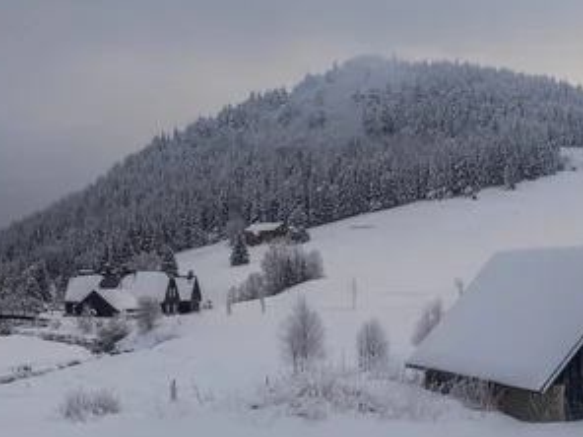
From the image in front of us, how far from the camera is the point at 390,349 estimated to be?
51.2 m

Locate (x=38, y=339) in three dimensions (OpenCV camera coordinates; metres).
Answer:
(-22.38, 10.68, 71.45)

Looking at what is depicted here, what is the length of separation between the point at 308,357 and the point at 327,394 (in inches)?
1010

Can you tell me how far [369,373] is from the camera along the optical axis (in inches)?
1174

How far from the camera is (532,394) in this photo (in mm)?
21985

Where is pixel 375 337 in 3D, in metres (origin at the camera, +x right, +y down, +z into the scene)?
(4.60, 6.54, 44.69)

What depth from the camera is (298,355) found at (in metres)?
46.2

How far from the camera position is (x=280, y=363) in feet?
165

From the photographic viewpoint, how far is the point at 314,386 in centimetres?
2083

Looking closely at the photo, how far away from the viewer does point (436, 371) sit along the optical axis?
88.1 ft

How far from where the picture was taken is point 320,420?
60.8ft

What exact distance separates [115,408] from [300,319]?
2665 centimetres

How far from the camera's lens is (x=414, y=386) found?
2626cm

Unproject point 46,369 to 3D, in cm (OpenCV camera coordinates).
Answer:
(-1666, 1020, 5497)
